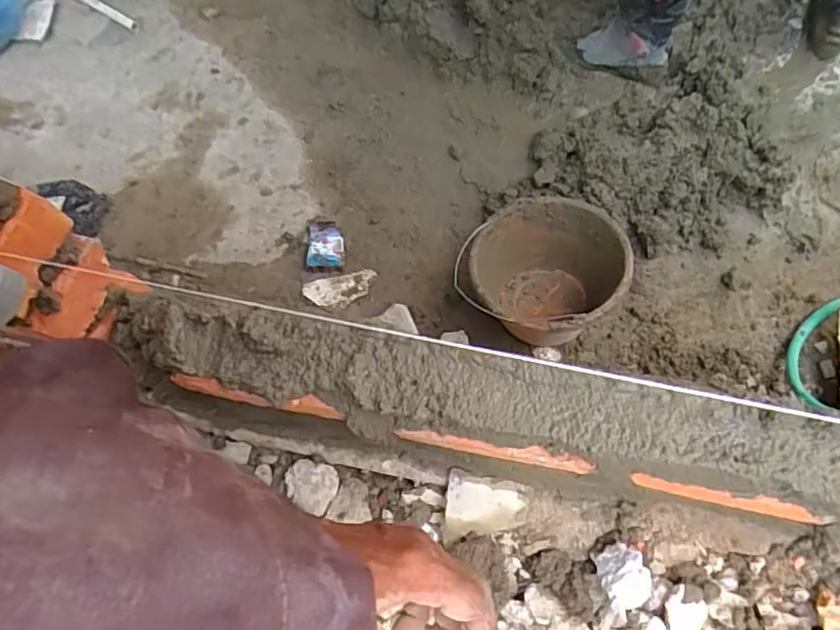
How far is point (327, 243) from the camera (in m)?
1.05
